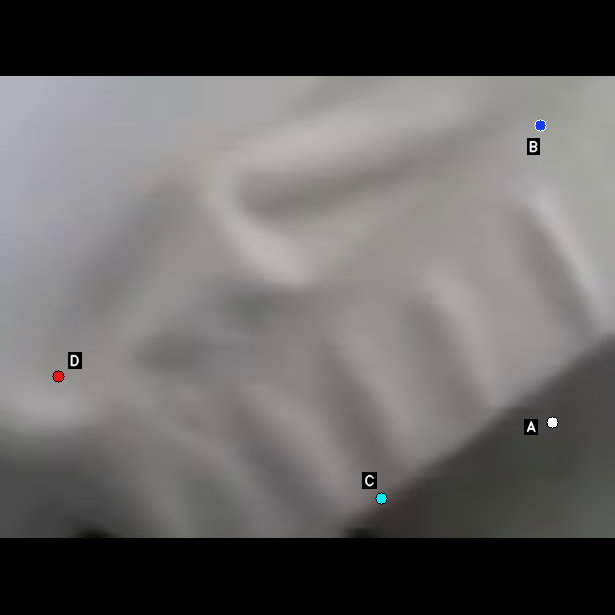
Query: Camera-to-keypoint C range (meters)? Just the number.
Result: 0.095
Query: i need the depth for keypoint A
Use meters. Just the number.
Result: 0.109
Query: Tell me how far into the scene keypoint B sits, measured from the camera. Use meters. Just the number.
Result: 0.104
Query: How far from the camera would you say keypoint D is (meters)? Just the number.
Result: 0.093
